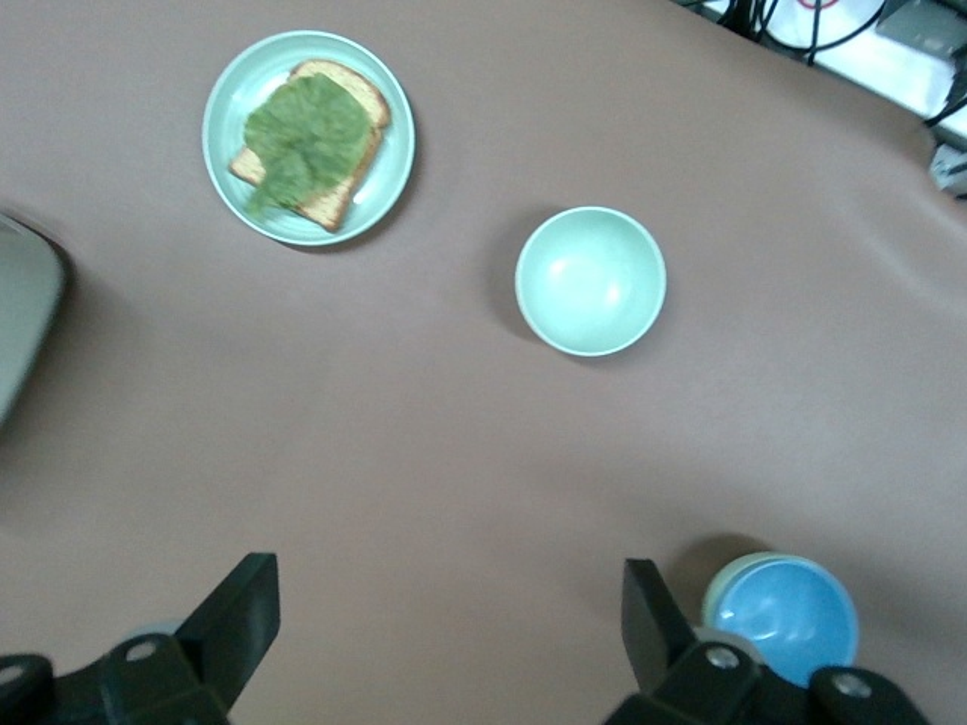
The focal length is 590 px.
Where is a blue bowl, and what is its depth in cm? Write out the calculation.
Position in the image: (590, 283)
Edge pixels: (515, 281), (665, 281)
Apparent size = 665 - 515 = 150 px
Actual size ≈ 13.7 cm
Depth = focal length × actual size / apparent size = 590 × 13.7 / 150 = 53.9 cm
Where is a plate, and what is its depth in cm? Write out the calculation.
Position in the image: (250, 79)
Edge pixels: (232, 61), (384, 213)
Apparent size = √((384 - 232)² + (213 - 61)²) = 215 px
Actual size ≈ 20.1 cm
Depth = focal length × actual size / apparent size = 590 × 20.1 / 215 = 55.2 cm
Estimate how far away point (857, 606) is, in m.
0.606
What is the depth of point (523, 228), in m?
0.582
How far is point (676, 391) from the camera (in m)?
0.593
